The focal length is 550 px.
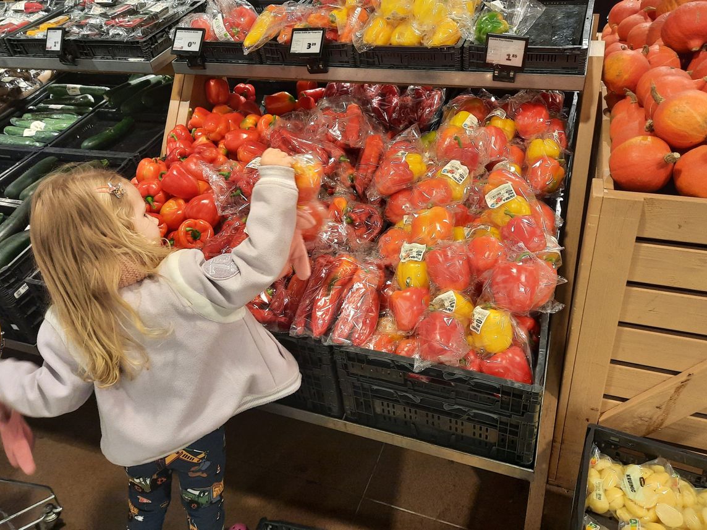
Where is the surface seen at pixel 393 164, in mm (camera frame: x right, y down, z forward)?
(148, -369, 2033)

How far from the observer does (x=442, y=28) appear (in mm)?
1786

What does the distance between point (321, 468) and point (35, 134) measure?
8.13 feet

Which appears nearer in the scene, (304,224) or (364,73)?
(304,224)

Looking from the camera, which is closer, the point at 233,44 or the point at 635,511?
the point at 635,511

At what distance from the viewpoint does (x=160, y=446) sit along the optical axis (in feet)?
5.07

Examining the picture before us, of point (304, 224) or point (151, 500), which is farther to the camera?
point (151, 500)

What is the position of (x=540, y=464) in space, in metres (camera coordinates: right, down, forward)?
(0.57, 0.61, 1.71)

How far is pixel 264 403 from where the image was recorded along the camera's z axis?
1.78m

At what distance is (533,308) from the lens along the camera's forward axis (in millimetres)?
1638

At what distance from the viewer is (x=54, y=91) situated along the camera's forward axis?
3452 millimetres

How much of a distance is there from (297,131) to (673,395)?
5.41ft

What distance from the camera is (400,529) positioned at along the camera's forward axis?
225 centimetres

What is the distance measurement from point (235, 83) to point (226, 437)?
192 centimetres

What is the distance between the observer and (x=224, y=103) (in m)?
2.71

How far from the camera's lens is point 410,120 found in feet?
8.04

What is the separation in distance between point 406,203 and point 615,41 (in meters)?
1.18

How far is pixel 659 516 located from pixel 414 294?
0.91 m

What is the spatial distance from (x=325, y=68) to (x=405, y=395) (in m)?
1.15

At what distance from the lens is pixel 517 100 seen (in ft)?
7.15

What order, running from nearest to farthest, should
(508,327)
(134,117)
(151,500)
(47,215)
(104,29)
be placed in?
(47,215)
(508,327)
(151,500)
(104,29)
(134,117)

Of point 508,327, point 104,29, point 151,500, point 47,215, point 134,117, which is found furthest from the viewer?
point 134,117

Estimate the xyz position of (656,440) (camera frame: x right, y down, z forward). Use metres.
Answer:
(0.97, 0.56, 1.79)
